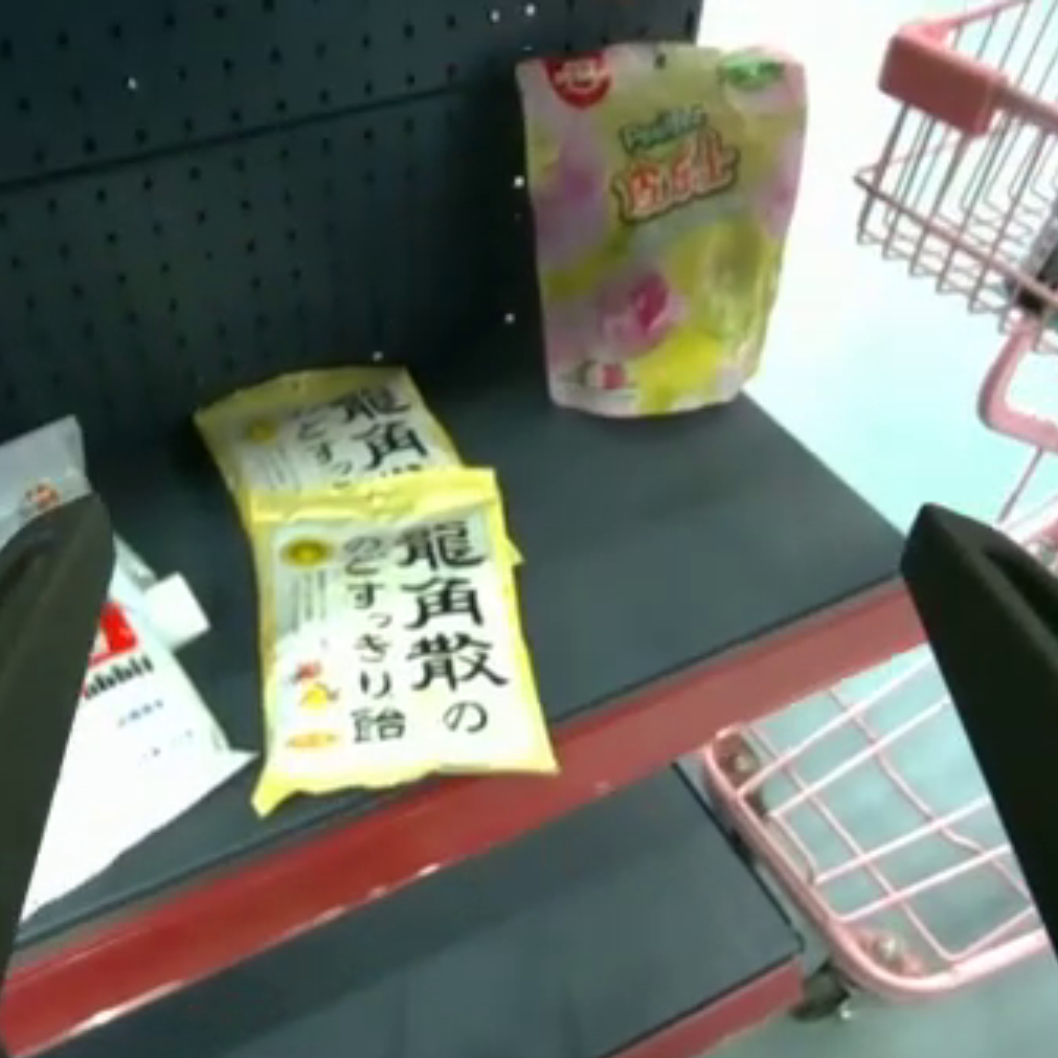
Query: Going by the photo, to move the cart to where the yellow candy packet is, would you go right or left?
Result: left
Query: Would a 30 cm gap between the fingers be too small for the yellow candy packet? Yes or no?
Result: no
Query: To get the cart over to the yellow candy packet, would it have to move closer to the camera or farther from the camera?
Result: closer
